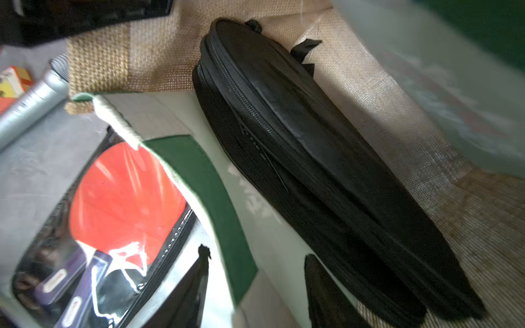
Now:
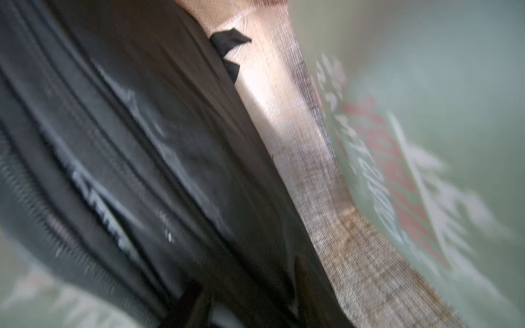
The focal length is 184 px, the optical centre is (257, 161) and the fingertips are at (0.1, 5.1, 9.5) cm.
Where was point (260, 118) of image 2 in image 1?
[339, 97]
